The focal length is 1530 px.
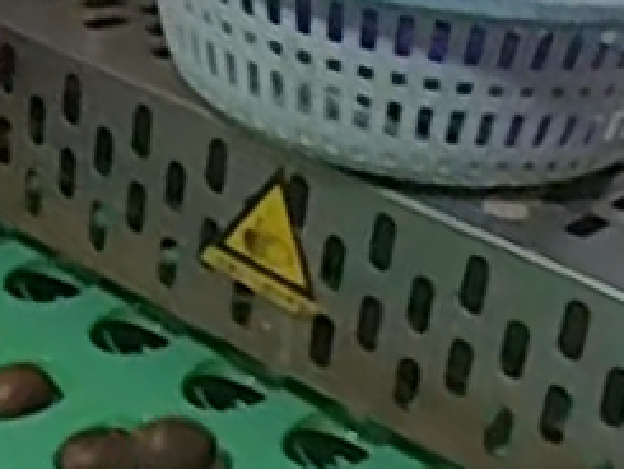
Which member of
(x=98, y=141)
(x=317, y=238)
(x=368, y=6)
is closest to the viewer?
(x=368, y=6)

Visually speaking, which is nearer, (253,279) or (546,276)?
(546,276)

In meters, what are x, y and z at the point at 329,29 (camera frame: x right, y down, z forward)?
(0.009, -0.101, 0.756)

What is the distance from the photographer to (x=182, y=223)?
3.104 ft

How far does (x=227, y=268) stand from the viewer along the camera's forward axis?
92.8 cm

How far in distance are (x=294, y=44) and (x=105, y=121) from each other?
0.226 metres

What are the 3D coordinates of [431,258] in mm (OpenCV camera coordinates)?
(64, 13, 822)

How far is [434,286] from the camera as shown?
0.827m

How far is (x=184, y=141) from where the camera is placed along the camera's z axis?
3.018 ft

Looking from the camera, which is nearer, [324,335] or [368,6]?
[368,6]

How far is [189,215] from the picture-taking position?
0.938 m

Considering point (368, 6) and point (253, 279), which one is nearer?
point (368, 6)

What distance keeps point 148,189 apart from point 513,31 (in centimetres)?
30.2

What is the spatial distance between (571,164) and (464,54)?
0.389 ft

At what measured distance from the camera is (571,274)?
763 mm

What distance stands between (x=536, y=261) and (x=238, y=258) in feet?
0.700

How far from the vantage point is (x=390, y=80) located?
765 mm

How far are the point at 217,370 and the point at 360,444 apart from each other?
11.8 cm

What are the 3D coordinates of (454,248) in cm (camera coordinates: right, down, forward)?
(7.5, 0.7, 80.7)

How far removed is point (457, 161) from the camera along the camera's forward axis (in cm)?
81.0

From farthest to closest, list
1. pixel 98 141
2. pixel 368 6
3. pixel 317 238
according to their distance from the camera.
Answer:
pixel 98 141
pixel 317 238
pixel 368 6

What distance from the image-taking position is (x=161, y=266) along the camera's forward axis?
972mm

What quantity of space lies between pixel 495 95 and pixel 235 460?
0.269m
